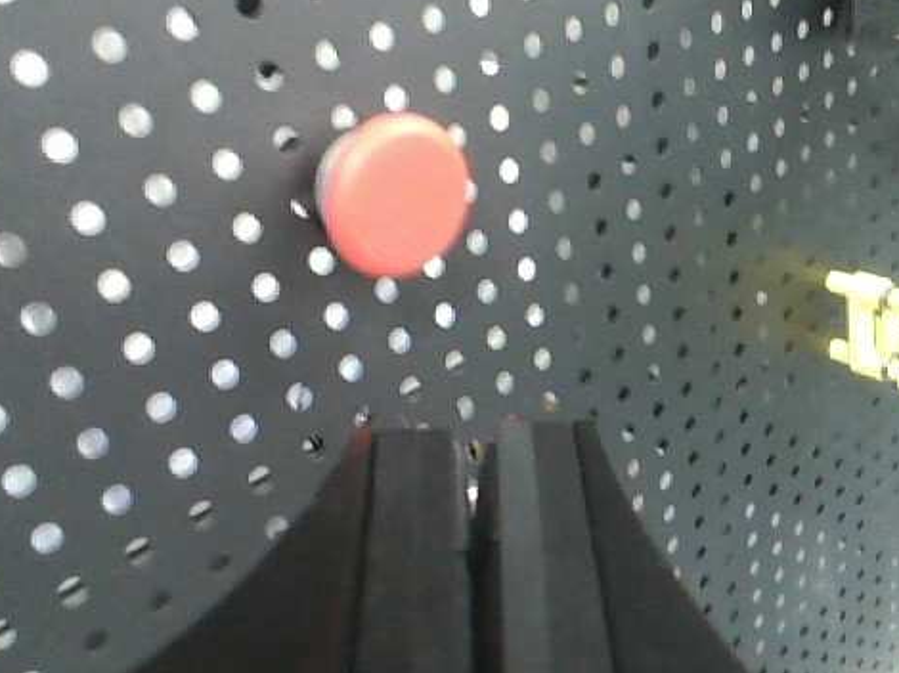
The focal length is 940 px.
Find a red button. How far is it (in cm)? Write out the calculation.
Location: (393, 176)
Edges: (329, 238), (459, 151)
Span in the image = √((459 − 329)² + (238 − 151)²) = 156 px
Actual span ≈ 3.8 cm
Distance from the camera = focal length × actual span ÷ span in the image = 940 × 3.8 ÷ 156 = 22.9 cm
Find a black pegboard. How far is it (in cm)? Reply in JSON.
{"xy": [593, 2], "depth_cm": 27.4}
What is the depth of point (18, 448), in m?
0.201
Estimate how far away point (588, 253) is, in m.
0.299
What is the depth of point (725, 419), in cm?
37.3
